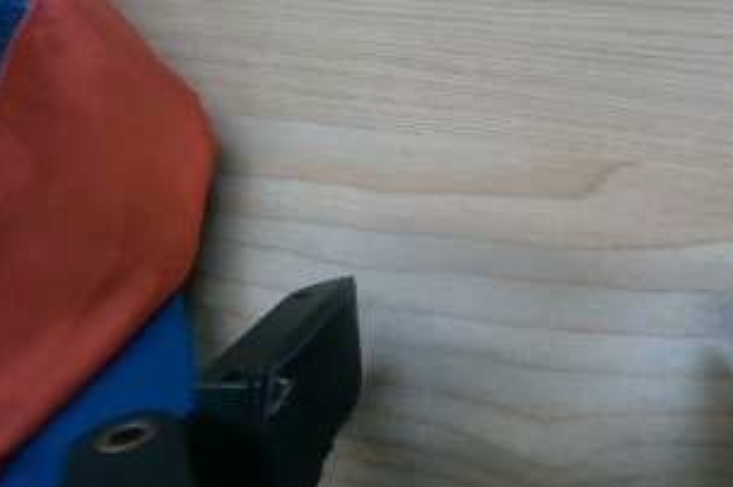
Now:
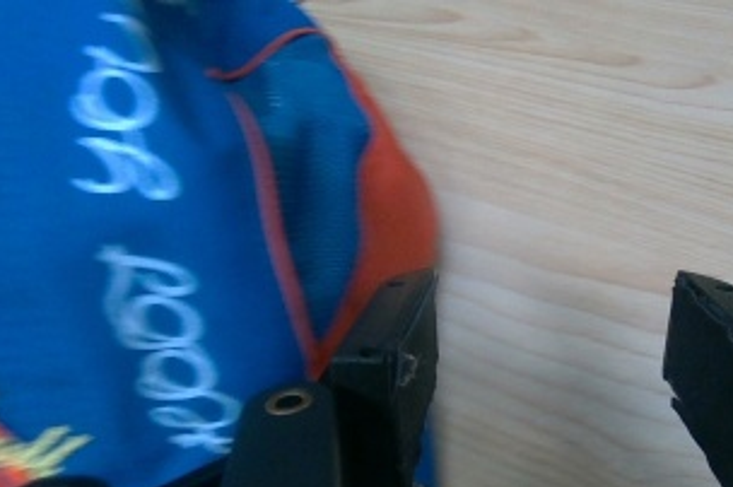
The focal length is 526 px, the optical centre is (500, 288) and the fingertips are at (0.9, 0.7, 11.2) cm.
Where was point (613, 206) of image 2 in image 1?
[480, 99]
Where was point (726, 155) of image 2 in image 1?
[620, 21]
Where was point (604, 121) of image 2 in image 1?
[457, 6]
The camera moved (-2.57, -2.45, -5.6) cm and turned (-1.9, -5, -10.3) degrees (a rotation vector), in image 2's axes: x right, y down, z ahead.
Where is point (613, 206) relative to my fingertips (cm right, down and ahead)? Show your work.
In image 1: (480, 99)
Lens distortion: small
Corrected for the turn = (480, 99) rotated by (1.9, 5, 10.3) degrees = (562, 82)
Disparity in y = 82 − 206 = -124 px
Pixels from centre = 82 − 288 = -206 px
Depth = (focal length × move down − pixels from centre × move ahead) ÷ disparity = (526 × (-2.45) − (-206) × (-5.6)) ÷ (-124) = (-1288.7 − 1153.6) ÷ (-124) = -2442.3 ÷ (-124) = 19.7 cm
Right of the camera = (x − centre x) × depth ÷ focal length = (613 − 500) × 19.7 ÷ 526 = 4.2 cm
Down from the camera = (y − centre y) × depth ÷ focal length = (206 − 288) × 19.7 ÷ 526 = -3.1 cm
Offset = (right, down, depth) − fingertips = (4.2, -3.1, 19.7) − (0.9, 0.7, 11.2) = (3.3, -3.8, 8.5) cm
Is that point where the fingertips would close? no
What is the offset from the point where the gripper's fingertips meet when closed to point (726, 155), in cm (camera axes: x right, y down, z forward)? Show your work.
In image 1: (620, 21)
Lens distortion: small
Corrected for the turn = (620, 21) rotated by (1.9, 5, 10.3) degrees = (722, 22)
Disparity in y = 22 − 155 = -133 px
Pixels from centre = 22 − 288 = -266 px
Depth = (focal length × move down − pixels from centre × move ahead) ÷ disparity = (526 × (-2.45) − (-266) × (-5.6)) ÷ (-133) = (-1288.7 − 1489.6) ÷ (-133) = -2778.3 ÷ (-133) = 20.9 cm
Right of the camera = (x − centre x) × depth ÷ focal length = (726 − 500) × 20.9 ÷ 526 = 9.0 cm
Down from the camera = (y − centre y) × depth ÷ focal length = (155 − 288) × 20.9 ÷ 526 = -5.3 cm
Offset = (right, down, depth) − fingertips = (9.0, -5.3, 20.9) − (0.9, 0.7, 11.2) = (8.1, -6.0, 9.7) cm
Is that point where the fingertips would close? no
